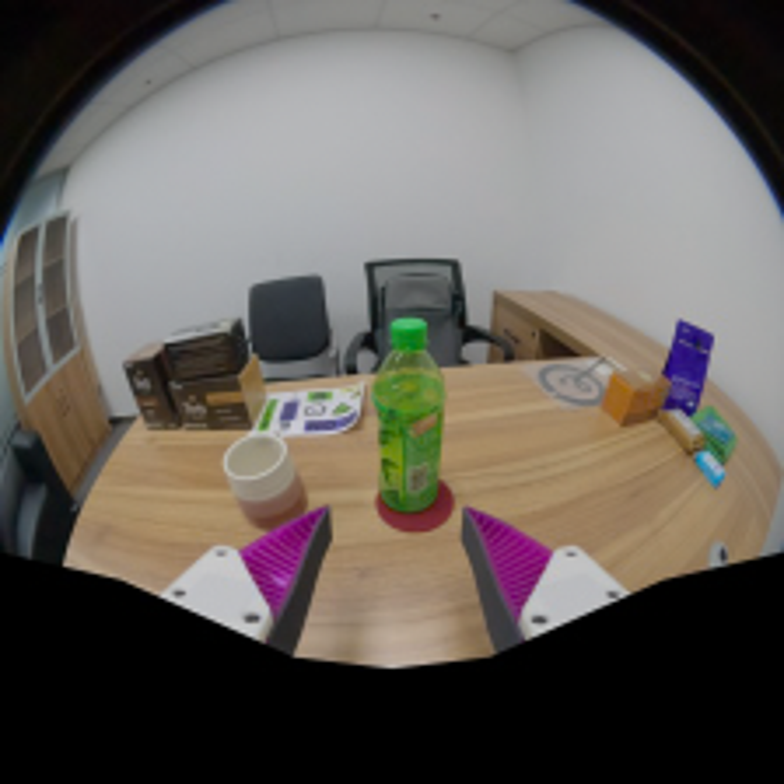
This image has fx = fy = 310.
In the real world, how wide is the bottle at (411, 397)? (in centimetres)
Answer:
Best guess: 5.5 centimetres.
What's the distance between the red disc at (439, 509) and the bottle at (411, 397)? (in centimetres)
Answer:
The distance is about 14.5 centimetres.
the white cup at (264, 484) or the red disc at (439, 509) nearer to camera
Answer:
The white cup, it seems.
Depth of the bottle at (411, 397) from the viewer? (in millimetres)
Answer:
Its depth is about 255 millimetres.
